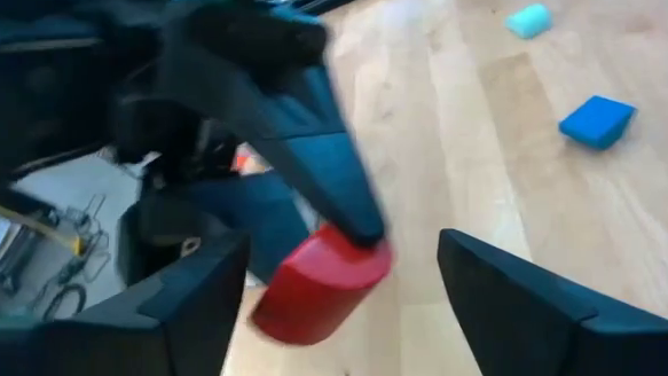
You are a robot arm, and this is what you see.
the red half-round block at <327, 276> is the destination; in depth from the camera, the blue block at <594, 126> goes closer
Left/right direction to push the blue block at <594, 126> to the red half-round block at <327, 276>: left.
In image terms, the vertical direction the blue block at <594, 126> must move to reach the red half-round block at <327, 276> is down.
